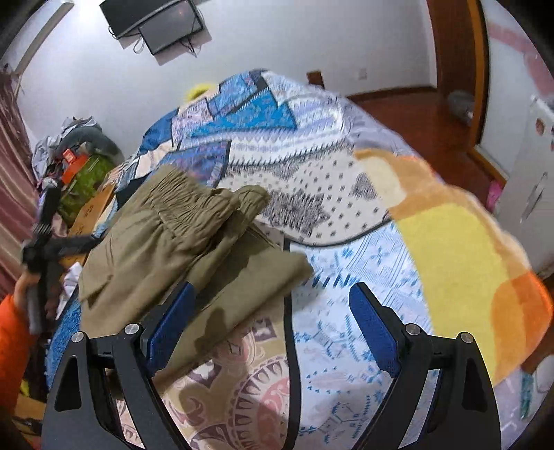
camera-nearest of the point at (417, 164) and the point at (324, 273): The point at (324, 273)
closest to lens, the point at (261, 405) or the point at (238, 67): The point at (261, 405)
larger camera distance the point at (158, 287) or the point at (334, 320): The point at (334, 320)
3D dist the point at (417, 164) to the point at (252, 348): 36 cm
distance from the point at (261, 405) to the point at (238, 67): 170 cm
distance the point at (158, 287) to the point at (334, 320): 14 cm
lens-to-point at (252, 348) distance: 13 cm
